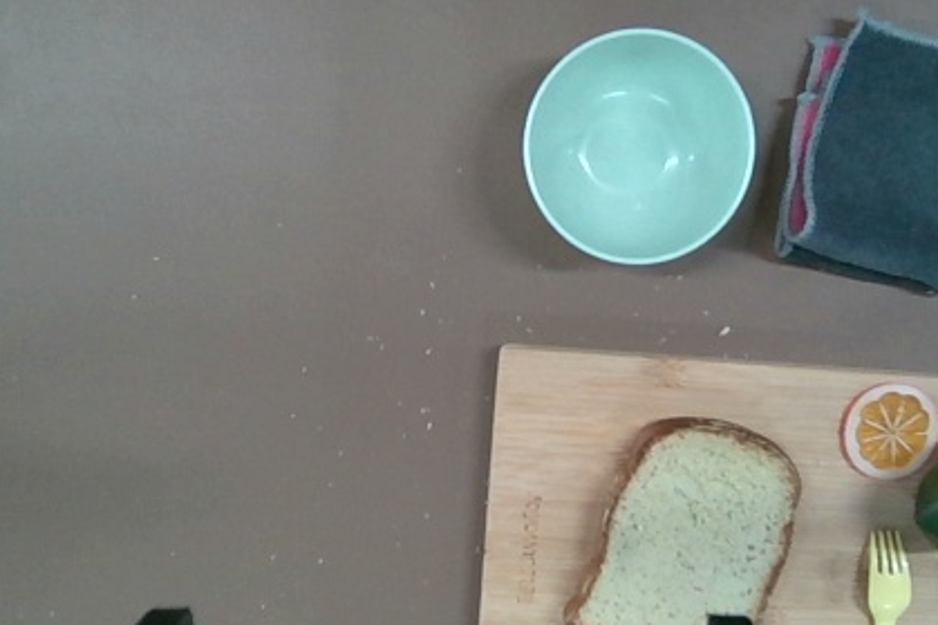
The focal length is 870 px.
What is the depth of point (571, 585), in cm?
52.2
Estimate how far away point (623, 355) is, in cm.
50.4
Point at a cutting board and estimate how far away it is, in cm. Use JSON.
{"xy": [571, 406], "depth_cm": 50.5}
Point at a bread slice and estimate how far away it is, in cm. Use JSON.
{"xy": [697, 529], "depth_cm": 50.8}
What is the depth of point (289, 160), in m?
0.50
